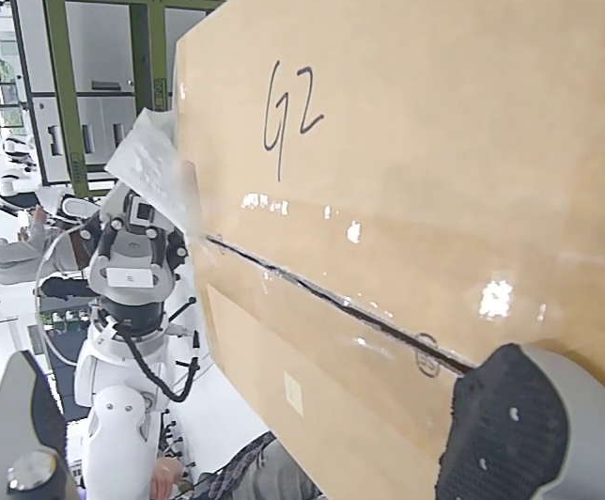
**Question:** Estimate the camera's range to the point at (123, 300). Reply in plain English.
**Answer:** About 0.39 meters from the camera.

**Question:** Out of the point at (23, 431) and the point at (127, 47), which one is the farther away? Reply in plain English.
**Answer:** The point at (127, 47), it's more distant.

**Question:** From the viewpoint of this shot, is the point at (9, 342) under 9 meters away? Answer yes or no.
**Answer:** Yes

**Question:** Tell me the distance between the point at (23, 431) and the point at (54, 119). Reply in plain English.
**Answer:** Close to 2.00 meters.

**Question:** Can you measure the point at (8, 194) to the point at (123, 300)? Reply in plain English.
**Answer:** Roughly 3.43 meters.

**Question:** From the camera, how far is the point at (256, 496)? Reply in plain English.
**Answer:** 0.97 meters or so.

